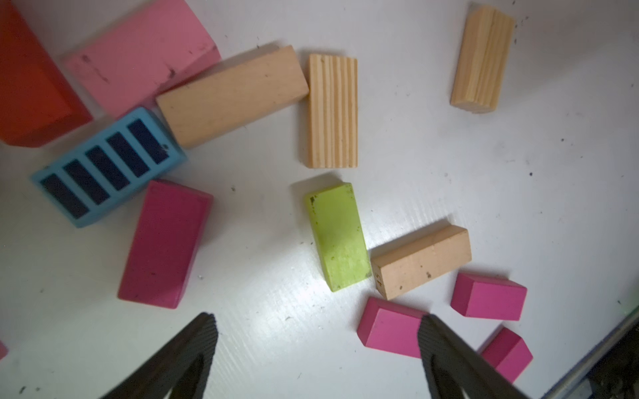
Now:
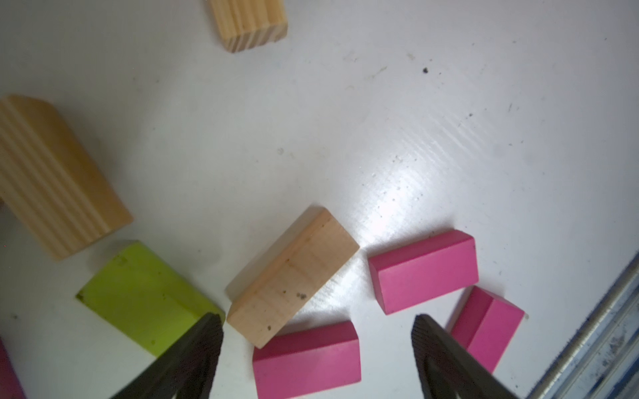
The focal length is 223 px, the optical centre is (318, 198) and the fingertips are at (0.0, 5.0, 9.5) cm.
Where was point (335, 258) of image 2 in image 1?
[457, 260]
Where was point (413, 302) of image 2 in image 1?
[482, 315]
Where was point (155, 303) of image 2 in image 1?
[349, 230]
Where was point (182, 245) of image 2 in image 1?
[367, 201]
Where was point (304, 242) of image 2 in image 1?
[446, 238]
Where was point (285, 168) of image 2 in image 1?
[443, 187]
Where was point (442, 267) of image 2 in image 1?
[506, 299]
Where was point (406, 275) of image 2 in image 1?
[486, 294]
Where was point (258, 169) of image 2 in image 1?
[430, 178]
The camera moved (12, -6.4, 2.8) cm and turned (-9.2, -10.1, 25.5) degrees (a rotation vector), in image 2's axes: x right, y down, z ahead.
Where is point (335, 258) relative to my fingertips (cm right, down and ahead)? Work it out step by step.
Same point in image 1: (457, 260)
Lens distortion: small
With the camera's turn undone = (457, 260) rotated by (9.2, 10.1, -25.5) degrees = (524, 147)
Shift in x = 524 - 335 = 189 px
Pixels from centre = 524 - 318 = 206 px
Depth = (focal length * move right - pixels from centre * move ahead) / shift = (223 * 12 - 206 * 2.8) / 189 = (2676 - 576.8) / 189 = 2099.2 / 189 = 11.1 cm
Right of the camera ≈ 0.9 cm
Down from the camera ≈ 2.8 cm
Offset = (right, down, depth) - fingertips = (0.9, 2.8, 11.1) - (0.0, 5.0, 9.5) = (0.9, -2.2, 1.6) cm
If I closed now, would that point be between the fingertips? no
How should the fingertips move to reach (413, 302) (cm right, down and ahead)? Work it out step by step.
Same point in image 1: (482, 315)
Lens distortion: small
With the camera's turn undone = (482, 315) rotated by (9.2, 10.1, -25.5) degrees = (575, 191)
Shift in x = 575 - 413 = 162 px
Pixels from centre = 575 - 318 = 257 px
Depth = (focal length * move right - pixels from centre * move ahead) / shift = (223 * 12 - 257 * 2.8) / 162 = (2676 - 719.6) / 162 = 1956.4 / 162 = 12.1 cm
Right of the camera ≈ 5.2 cm
Down from the camera ≈ 5.3 cm
Offset = (right, down, depth) - fingertips = (5.2, 5.3, 12.1) - (0.0, 5.0, 9.5) = (5.2, 0.3, 2.6) cm
If I closed now, would that point be between the fingertips? no
